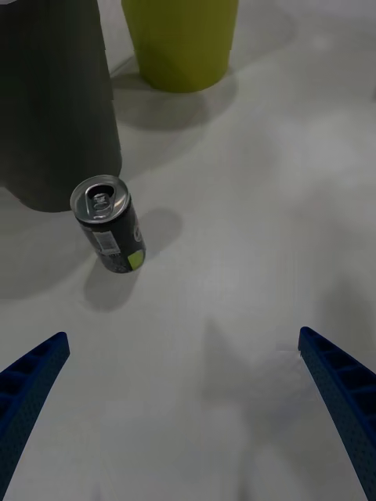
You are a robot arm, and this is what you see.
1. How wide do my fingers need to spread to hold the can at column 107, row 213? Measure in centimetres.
About 5 cm, judging by the image.
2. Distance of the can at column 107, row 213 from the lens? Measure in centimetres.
Depth: 26 cm.
